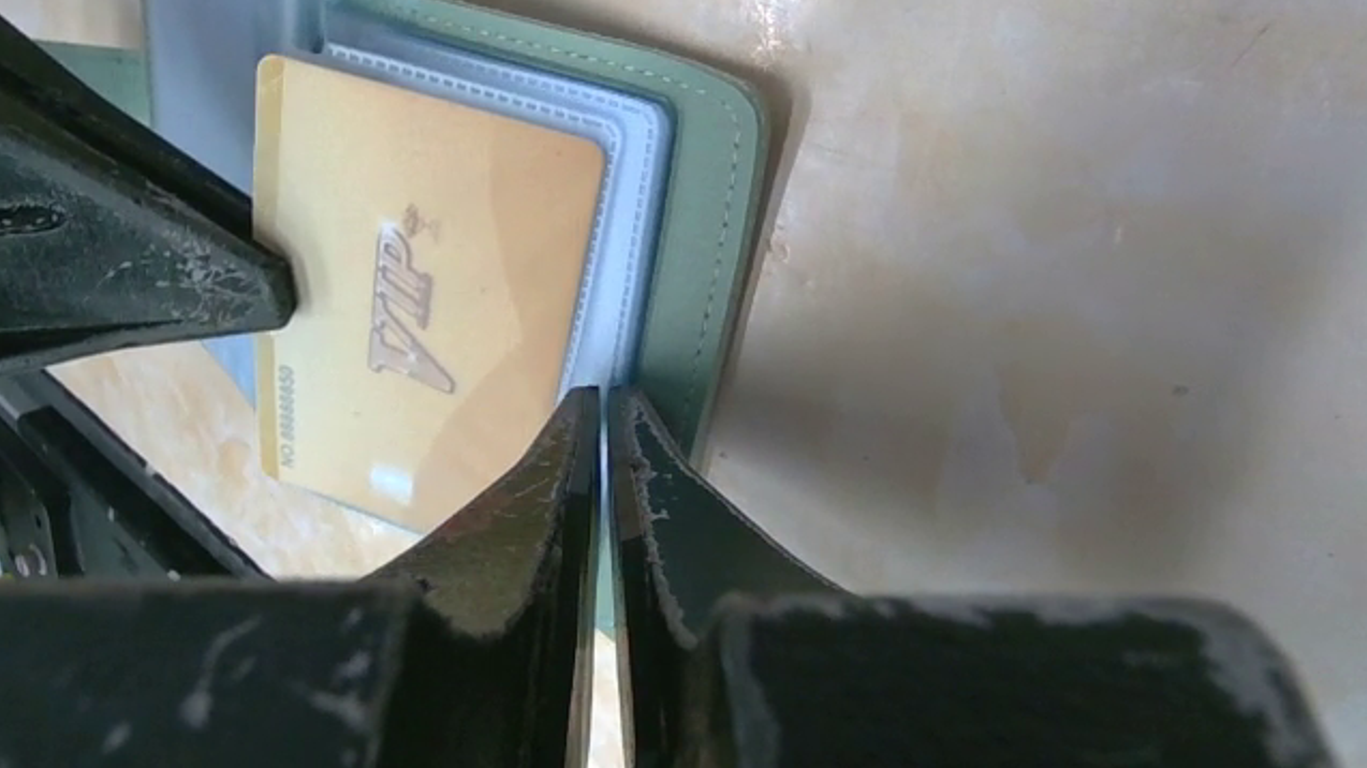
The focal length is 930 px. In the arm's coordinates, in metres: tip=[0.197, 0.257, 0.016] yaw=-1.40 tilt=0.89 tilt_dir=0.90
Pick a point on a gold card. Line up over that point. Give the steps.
Gold card: at (425, 200)
Going straight down, the gripper lands at: (631, 393)
Offset right in the picture: about -0.022 m
Offset up in the picture: about 0.032 m
Picture right, in the arm's axes = (cos(yaw), sin(yaw)) = (cos(-1.40), sin(-1.40)) = (0.170, -0.985)
Picture up, in the arm's axes = (-sin(yaw), cos(yaw)) = (0.985, 0.170)
Move = offset right * picture right + offset up * picture up = -0.022 * (0.170, -0.985) + 0.032 * (0.985, 0.170) = (0.028, 0.027) m
New position = tip + move = (0.197, 0.257) + (0.028, 0.027) = (0.225, 0.284) m
Distance to move = sqrt(0.028^2 + 0.027^2) = 0.039 m
Already lined up (within 0.02 m)? 0.039 >= 0.02, so no
